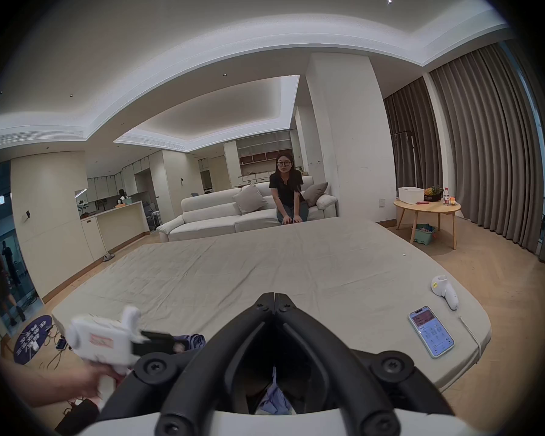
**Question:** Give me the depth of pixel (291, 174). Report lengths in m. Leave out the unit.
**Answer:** 1.92

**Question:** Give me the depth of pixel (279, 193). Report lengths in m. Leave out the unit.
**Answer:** 2.00

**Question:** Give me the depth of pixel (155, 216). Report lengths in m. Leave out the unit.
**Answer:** 4.86

